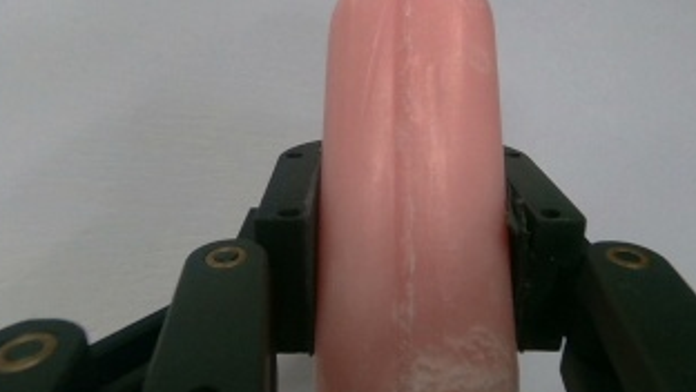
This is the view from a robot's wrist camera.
Operator: Where along the depth axis is pixel (440, 337), counting from the camera? In cm, please. Leave out the unit.
Robot: 7.5
Operator: From the viewpoint of this shot, is pixel (375, 112) under 7 centimeters away? Reply YES or NO.
Robot: NO
Operator: camera to pixel (215, 290) longer than camera to pixel (65, 281)? Reply YES or NO.
Robot: NO
Operator: Quick one: depth of pixel (195, 299)? In cm, please. Leave out the unit.
Robot: 6.8
Operator: the camera and pixel (186, 250) more than 30 centimeters apart? Reply YES or NO.
Robot: NO
Operator: Could you work out the distance between pixel (215, 290) and pixel (375, 112)? In cm, please. Leave out the unit.
Robot: 4.0
